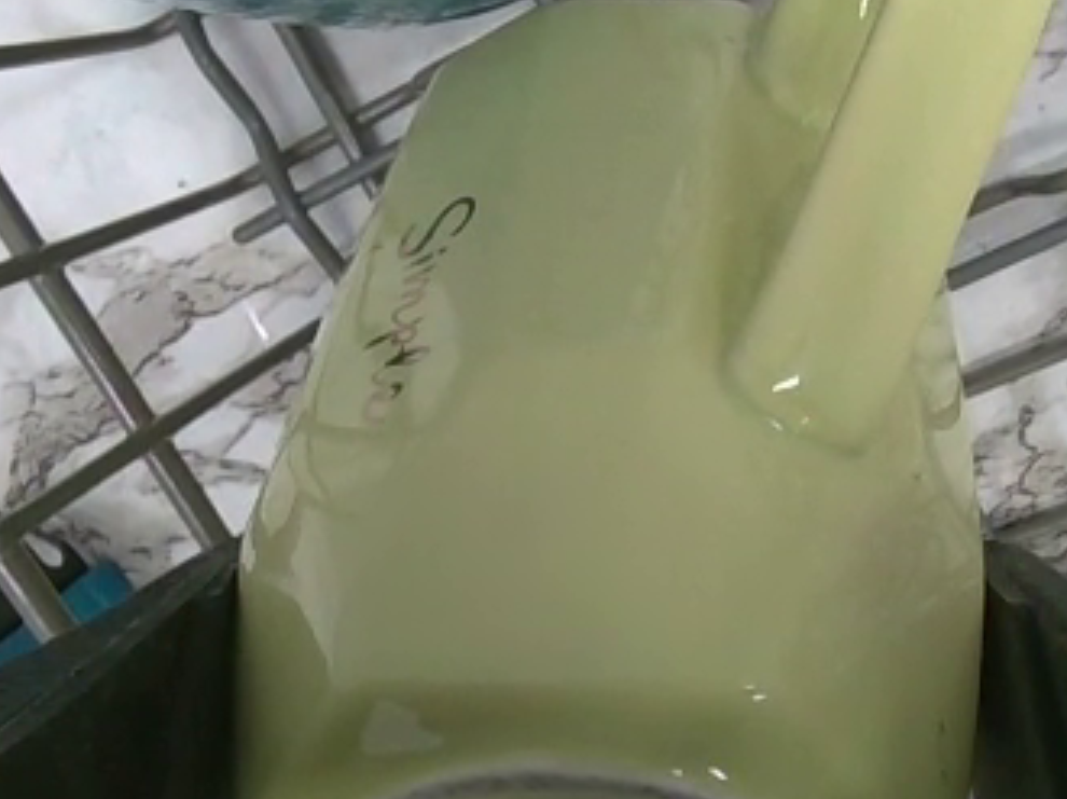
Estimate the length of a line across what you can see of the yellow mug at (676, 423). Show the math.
Real size ≈ 6.2 cm
Opposite edges: (308, 383), (967, 455)
Size in the image = √((967 - 308)² + (455 - 383)²) = 663 px
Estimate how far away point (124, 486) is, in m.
0.254
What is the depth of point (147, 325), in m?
0.239
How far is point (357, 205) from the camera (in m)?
0.224
